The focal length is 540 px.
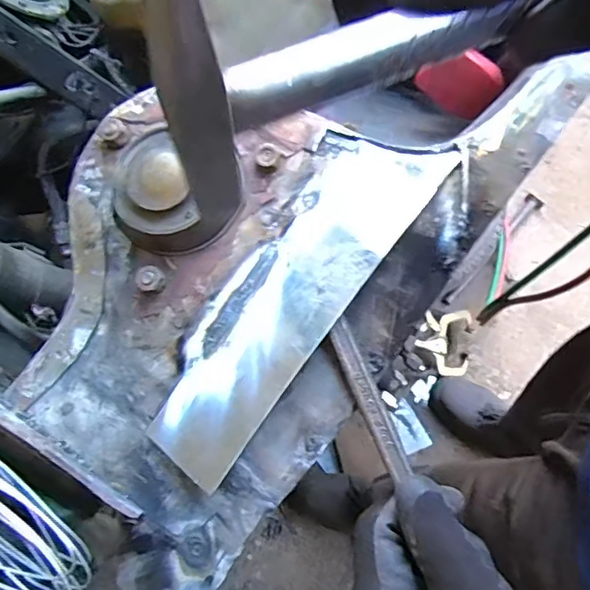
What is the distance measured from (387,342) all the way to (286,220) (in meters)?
0.09

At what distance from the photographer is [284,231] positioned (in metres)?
0.31

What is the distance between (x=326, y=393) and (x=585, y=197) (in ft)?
4.79

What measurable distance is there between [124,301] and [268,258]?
90 mm

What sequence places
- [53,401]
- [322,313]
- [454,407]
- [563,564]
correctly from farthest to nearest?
[454,407] > [563,564] > [53,401] > [322,313]

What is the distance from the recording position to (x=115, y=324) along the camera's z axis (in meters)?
0.32

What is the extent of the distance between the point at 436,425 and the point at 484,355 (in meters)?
0.21

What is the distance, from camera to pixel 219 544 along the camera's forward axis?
29.8cm

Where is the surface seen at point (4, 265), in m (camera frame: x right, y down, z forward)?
(-0.246, -0.025, 0.458)

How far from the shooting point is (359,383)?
0.960ft

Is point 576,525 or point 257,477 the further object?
point 576,525

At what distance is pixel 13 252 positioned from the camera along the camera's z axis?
0.49 m

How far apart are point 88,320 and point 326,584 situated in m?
1.10

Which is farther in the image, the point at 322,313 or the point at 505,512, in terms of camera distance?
the point at 505,512

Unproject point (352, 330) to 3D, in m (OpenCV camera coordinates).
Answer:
(0.032, 0.020, 0.301)

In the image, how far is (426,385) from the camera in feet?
4.27

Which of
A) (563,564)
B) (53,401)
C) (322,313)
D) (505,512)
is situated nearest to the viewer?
(322,313)

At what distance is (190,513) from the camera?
0.31 meters

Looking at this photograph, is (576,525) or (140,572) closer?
(140,572)

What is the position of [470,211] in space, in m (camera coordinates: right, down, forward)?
(0.099, -0.047, 0.304)

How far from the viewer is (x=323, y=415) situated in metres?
0.30

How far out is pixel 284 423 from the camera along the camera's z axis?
0.30 metres

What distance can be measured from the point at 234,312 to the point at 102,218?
0.335ft
